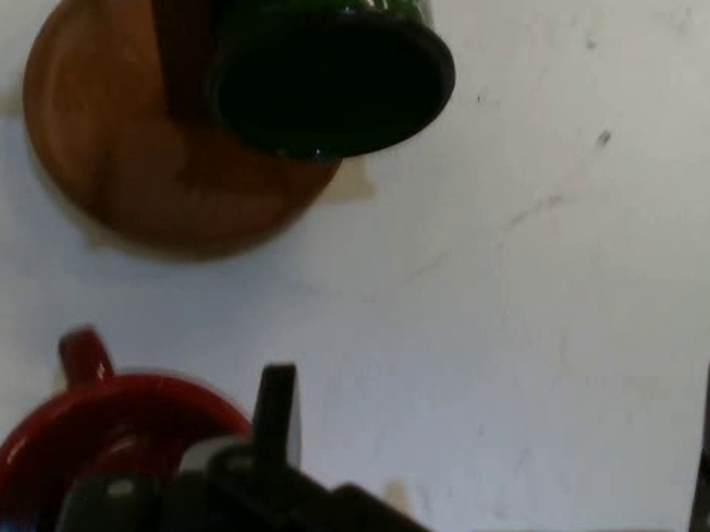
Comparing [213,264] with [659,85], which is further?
[659,85]

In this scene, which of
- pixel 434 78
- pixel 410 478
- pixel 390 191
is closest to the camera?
pixel 434 78

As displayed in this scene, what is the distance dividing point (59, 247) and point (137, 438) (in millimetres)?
94

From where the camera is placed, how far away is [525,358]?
0.410 m

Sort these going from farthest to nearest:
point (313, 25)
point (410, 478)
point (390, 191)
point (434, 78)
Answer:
point (390, 191), point (410, 478), point (434, 78), point (313, 25)

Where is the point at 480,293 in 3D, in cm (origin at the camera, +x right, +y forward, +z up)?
(5.7, 41.7, -1.2)

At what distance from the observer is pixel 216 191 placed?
402 millimetres

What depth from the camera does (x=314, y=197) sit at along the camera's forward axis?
41.2cm

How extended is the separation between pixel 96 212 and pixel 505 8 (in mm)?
228

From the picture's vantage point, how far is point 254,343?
0.401 m

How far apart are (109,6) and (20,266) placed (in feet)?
0.415

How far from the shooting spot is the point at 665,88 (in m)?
0.457

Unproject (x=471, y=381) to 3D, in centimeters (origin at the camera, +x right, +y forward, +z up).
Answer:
(5.1, 40.4, -5.0)

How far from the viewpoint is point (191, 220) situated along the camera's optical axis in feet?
1.302

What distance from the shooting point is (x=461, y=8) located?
1.510ft

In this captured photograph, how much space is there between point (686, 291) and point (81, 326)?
0.271 meters

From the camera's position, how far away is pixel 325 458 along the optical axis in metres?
0.389

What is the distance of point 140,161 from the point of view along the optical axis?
40.1 centimetres

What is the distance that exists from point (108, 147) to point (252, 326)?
0.101 metres

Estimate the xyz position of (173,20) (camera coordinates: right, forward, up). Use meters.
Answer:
(-0.065, 0.325, 0.088)

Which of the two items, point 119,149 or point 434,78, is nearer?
point 434,78

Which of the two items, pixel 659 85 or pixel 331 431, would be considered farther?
pixel 659 85

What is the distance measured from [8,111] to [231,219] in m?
0.120
